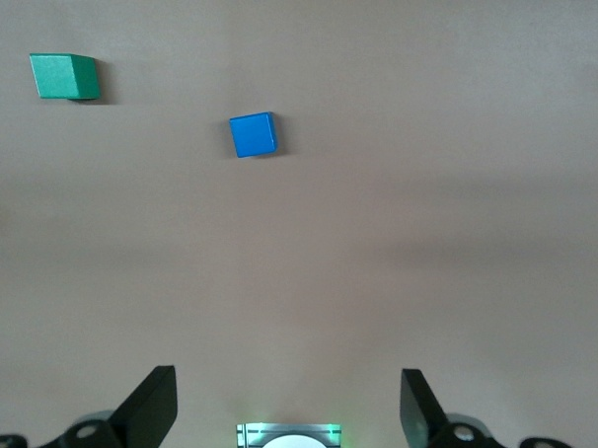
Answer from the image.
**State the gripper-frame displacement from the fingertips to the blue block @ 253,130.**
2.7 inches to the left, 6.2 inches up, 13.2 inches forward

